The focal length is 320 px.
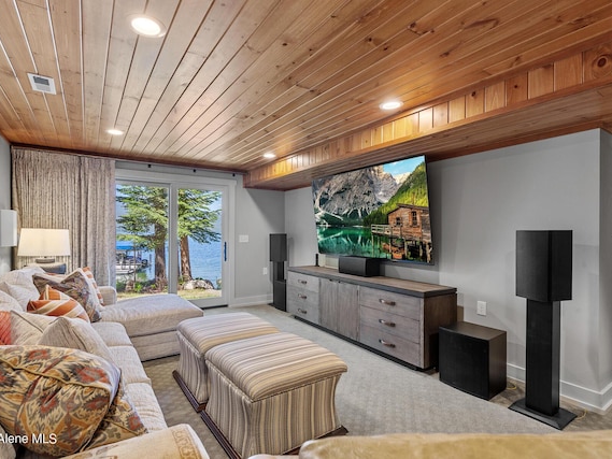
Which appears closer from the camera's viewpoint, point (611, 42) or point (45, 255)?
point (611, 42)

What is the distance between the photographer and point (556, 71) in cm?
186

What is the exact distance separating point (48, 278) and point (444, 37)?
338 cm

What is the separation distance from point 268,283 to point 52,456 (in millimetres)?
4958

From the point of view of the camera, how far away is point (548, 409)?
2.32 meters

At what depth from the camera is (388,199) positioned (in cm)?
363

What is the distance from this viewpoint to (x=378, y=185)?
3702 mm

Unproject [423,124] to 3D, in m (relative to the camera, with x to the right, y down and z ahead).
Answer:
(0.92, -0.83, 2.59)

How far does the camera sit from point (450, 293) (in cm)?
319

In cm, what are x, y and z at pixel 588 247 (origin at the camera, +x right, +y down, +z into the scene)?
(211, 14, 251)

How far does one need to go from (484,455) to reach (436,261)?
3.25m

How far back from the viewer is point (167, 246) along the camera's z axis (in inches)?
194

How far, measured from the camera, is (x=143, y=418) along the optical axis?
1362 mm

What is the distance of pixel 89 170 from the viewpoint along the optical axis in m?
4.20

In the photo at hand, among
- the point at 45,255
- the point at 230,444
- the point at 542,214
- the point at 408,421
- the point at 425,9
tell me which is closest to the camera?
the point at 425,9

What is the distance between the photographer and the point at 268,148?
12.9ft

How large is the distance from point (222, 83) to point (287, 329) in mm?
3174

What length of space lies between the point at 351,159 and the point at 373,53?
171 cm

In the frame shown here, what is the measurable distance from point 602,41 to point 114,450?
2.70 meters

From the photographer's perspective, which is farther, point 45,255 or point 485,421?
point 45,255

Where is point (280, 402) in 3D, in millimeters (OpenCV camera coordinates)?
(-144, 955, 1778)

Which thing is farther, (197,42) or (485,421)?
(485,421)

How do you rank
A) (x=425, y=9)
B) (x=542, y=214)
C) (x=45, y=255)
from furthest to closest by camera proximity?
(x=45, y=255)
(x=542, y=214)
(x=425, y=9)
